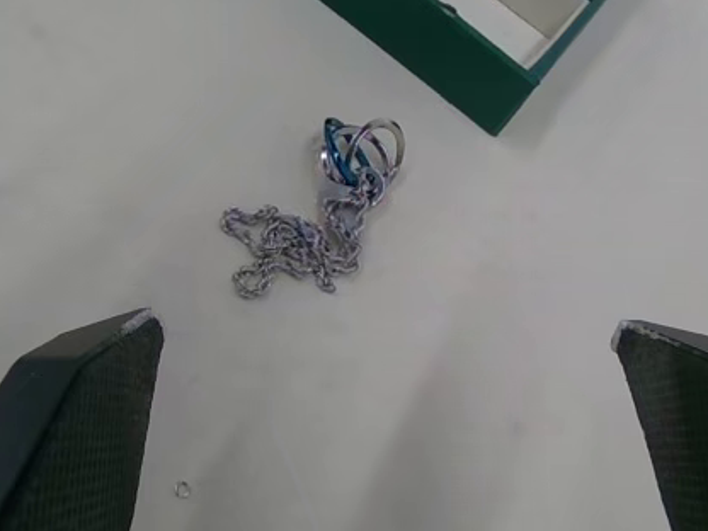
Prompt: Distance, the point at (116, 373) to the point at (310, 375) in cm?
Response: Roughly 6.7 cm.

Prompt: What is the depth value of the point at (281, 211) in cm?
Response: It's about 16.2 cm away.

Prompt: What distance separates the point at (349, 12) from the camera in cm?
Response: Its depth is about 20.2 cm.

Prompt: The point at (201, 370) vs the point at (116, 373): how much deeper into the scene is the first in cm?
Response: About 5.5 cm.

